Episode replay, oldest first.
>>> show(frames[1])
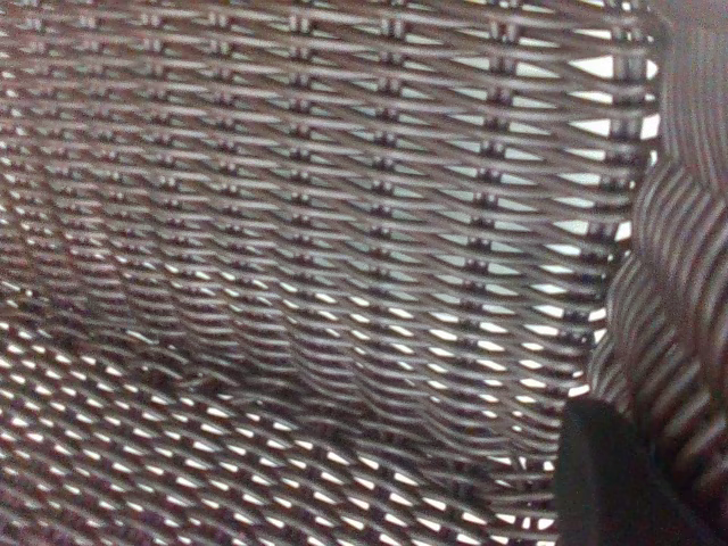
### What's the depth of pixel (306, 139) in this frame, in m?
0.180 m

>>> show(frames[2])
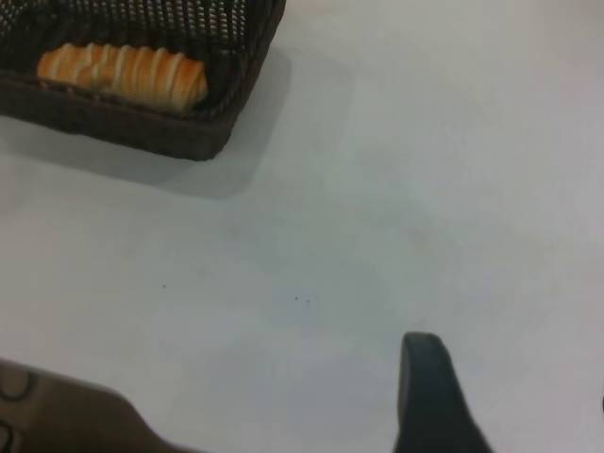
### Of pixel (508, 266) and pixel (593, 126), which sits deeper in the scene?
pixel (593, 126)

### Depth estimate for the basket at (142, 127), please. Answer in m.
0.477 m

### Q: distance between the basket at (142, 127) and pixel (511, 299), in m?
0.333 m

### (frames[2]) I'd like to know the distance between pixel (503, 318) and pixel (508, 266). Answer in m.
0.048 m

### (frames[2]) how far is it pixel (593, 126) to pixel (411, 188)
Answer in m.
0.197 m

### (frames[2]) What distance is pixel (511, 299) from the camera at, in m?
0.468 m

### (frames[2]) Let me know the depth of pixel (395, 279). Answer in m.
0.475 m

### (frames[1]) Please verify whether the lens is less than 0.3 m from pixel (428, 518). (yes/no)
yes

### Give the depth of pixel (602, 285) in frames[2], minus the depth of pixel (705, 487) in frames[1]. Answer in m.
0.372 m

